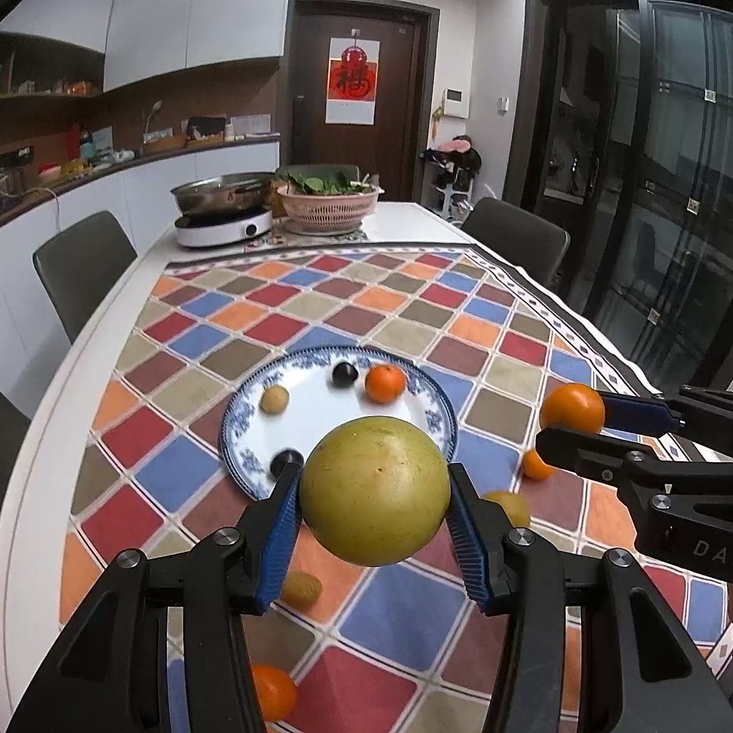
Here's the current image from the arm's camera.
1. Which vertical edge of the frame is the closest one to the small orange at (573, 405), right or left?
right
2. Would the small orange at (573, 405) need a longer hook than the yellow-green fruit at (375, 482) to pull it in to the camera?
yes
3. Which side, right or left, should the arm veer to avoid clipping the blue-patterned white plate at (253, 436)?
right
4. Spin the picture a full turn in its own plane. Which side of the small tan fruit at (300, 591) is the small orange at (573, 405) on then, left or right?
right
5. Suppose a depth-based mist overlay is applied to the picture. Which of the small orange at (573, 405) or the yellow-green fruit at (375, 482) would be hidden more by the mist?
the small orange
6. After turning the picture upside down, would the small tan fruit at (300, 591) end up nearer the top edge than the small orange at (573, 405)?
yes
